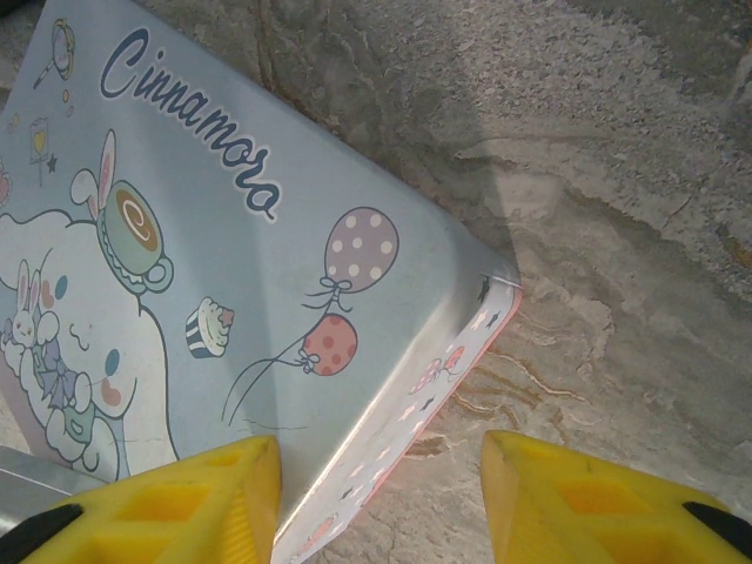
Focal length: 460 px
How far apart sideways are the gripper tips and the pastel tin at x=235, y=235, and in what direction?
34 mm to the left to line up with the pastel tin at x=235, y=235.
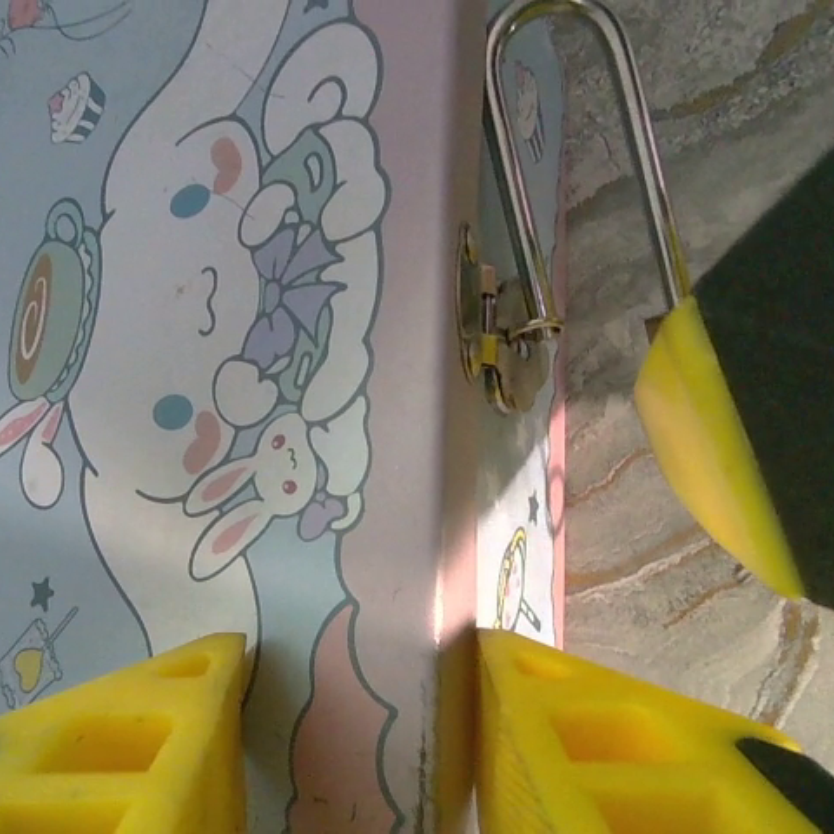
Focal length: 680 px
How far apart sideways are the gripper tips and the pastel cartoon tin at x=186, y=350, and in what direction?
28 mm to the left to line up with the pastel cartoon tin at x=186, y=350.
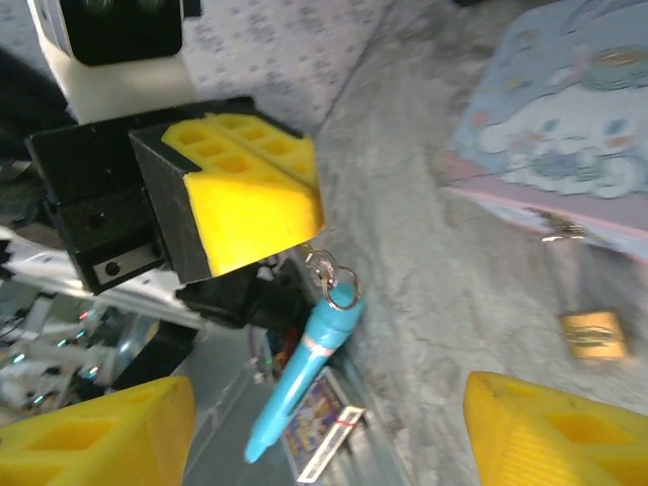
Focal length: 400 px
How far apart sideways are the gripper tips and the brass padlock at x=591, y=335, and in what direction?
143 mm to the right to line up with the brass padlock at x=591, y=335.
